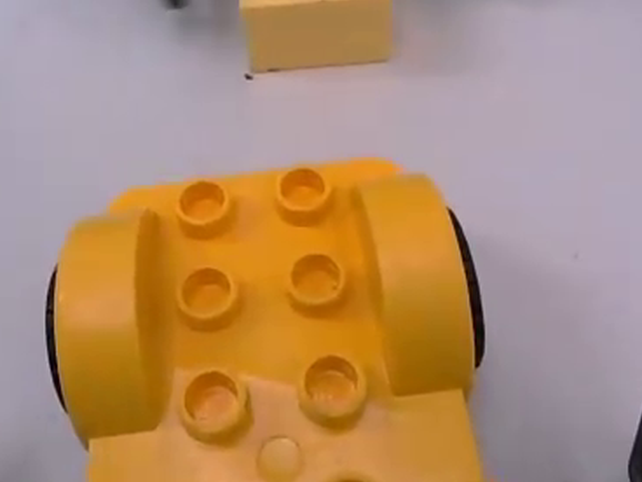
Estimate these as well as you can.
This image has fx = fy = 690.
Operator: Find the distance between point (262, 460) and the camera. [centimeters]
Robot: 9.0 cm, roughly.
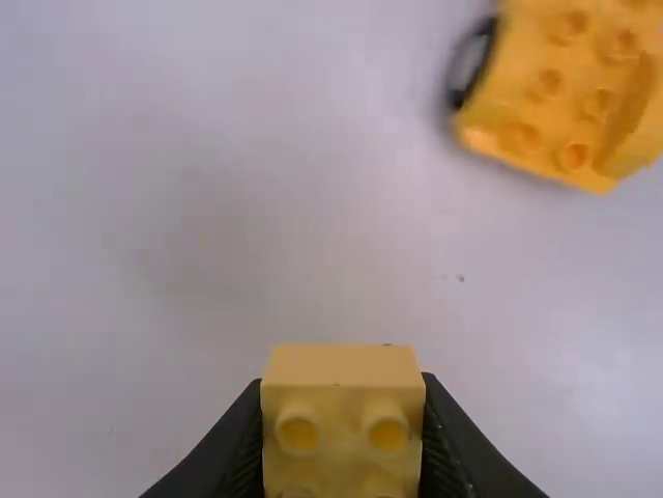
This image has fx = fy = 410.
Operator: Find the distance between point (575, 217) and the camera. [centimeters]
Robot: 14.5 cm, roughly.
